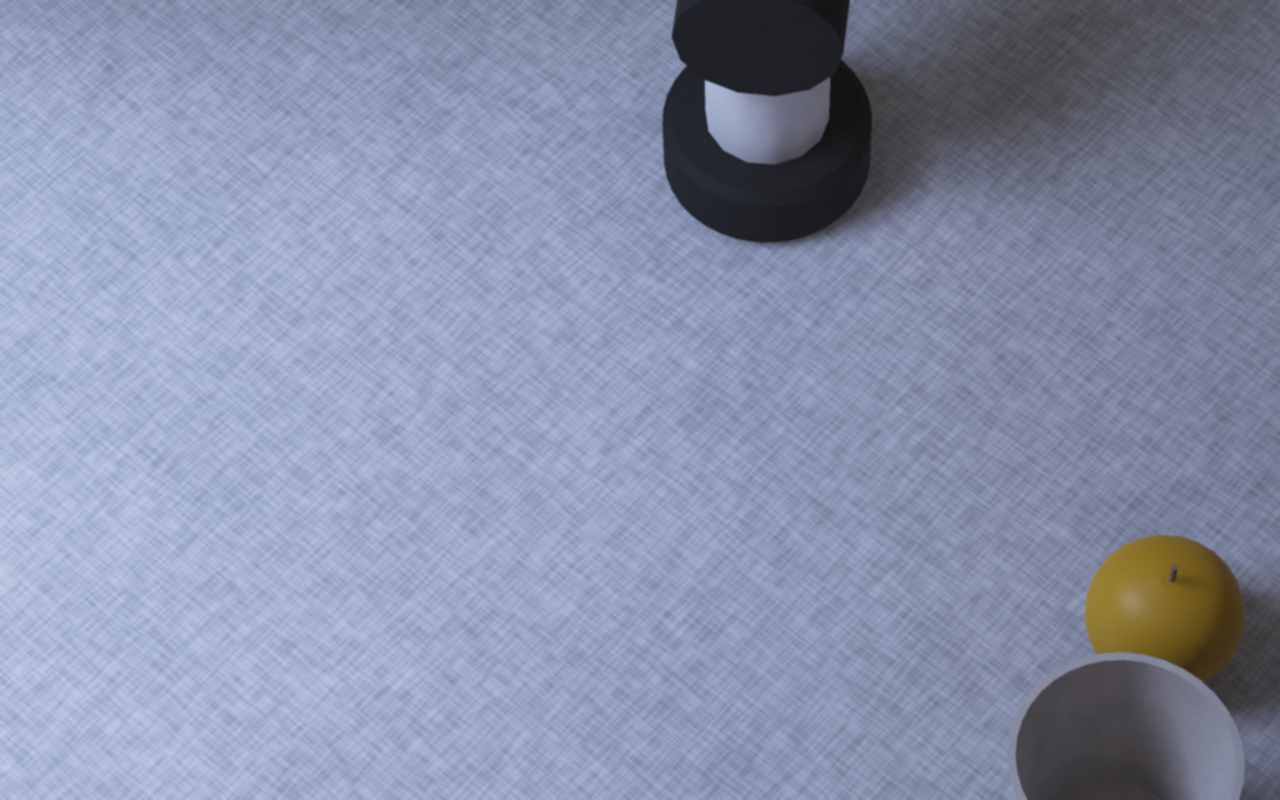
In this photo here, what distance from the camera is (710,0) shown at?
4.261 ft

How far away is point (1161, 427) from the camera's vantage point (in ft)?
4.522

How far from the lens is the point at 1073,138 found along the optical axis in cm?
145.1

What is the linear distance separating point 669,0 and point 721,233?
12.7 centimetres

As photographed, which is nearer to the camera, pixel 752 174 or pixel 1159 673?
pixel 1159 673

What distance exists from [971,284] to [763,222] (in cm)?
9.0

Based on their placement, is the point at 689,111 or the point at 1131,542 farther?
the point at 689,111

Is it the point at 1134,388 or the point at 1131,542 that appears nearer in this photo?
the point at 1131,542

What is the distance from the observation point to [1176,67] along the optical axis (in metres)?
1.468

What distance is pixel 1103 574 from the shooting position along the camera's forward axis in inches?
51.05

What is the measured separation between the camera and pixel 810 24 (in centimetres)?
130.4

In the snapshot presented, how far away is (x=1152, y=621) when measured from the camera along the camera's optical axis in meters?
1.277

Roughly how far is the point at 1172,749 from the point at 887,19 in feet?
1.236

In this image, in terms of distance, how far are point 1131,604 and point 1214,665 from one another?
4.0 centimetres

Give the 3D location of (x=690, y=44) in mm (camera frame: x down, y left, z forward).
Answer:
(-137, -19, 1325)

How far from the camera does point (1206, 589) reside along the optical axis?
1.281m

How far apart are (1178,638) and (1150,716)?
34mm

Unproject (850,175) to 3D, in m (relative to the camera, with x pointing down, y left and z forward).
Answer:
(-0.092, -0.086, 1.410)

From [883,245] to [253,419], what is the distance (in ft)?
0.886

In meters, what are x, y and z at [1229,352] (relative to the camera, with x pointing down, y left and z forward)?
(-0.019, -0.240, 1.395)

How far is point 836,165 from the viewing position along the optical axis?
1405mm
